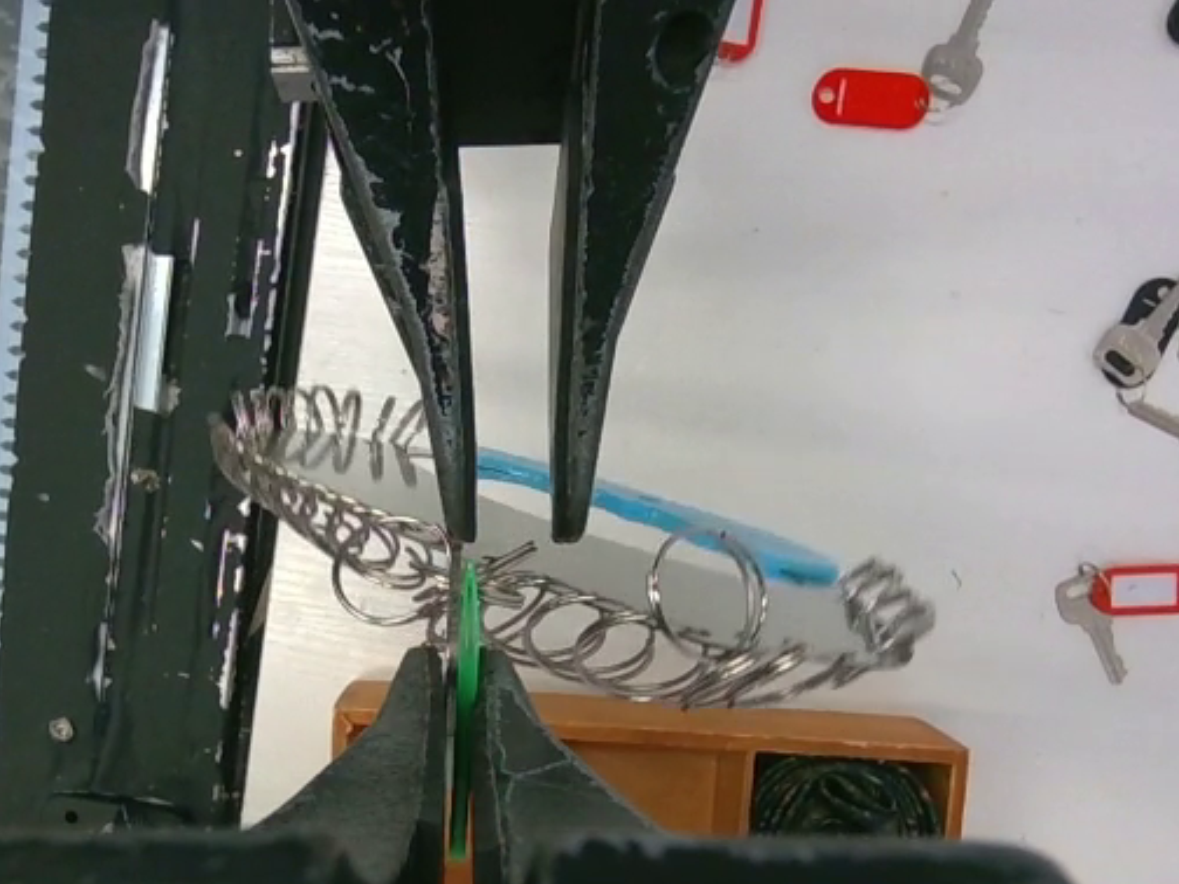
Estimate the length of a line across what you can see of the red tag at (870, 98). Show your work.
True size ≈ 4.8 cm
Edges: (815, 95), (929, 102)
Apparent size = √((929 - 815)² + (102 - 95)²) = 114 px
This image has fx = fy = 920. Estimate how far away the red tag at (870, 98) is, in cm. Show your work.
Depth = focal length × true size / apparent size = 920 × 4.8 / 114 = 38.7 cm
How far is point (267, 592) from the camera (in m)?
0.423
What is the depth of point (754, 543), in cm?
40.9
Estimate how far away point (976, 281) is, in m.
0.393
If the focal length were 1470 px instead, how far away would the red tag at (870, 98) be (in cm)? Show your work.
Depth = focal length × true size / apparent size = 1470 × 4.8 / 114 = 61.9 cm
